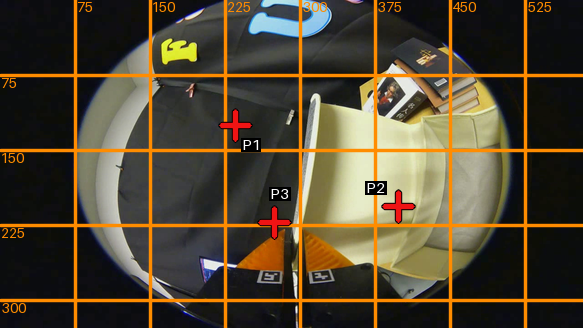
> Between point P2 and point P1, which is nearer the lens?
point P2
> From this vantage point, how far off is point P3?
78.1 centimetres
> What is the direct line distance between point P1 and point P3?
65.5 centimetres
